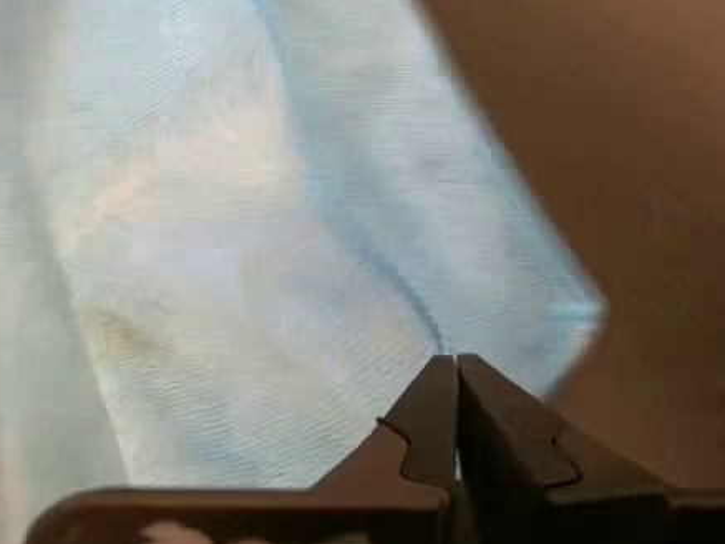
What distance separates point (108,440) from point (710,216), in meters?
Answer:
That's roughly 0.217 meters.
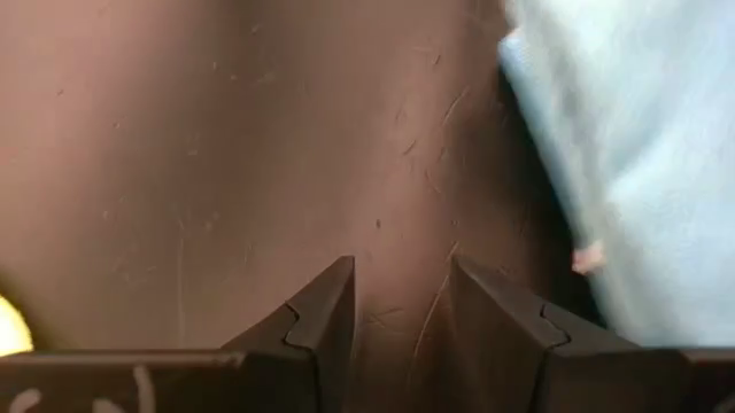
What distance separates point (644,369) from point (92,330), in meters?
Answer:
That's roughly 0.170 meters.
